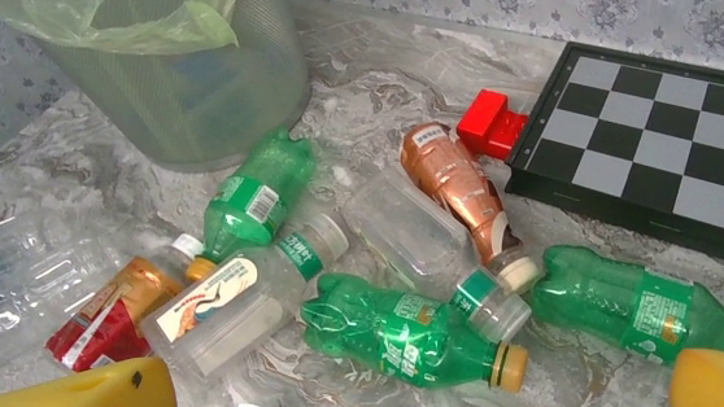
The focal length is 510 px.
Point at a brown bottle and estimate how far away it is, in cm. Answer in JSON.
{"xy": [436, 160], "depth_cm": 42.9}
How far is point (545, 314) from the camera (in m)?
0.364
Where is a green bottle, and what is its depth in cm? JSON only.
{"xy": [408, 336], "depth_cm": 33.7}
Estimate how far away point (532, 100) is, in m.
0.542
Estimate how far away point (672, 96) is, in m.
0.463
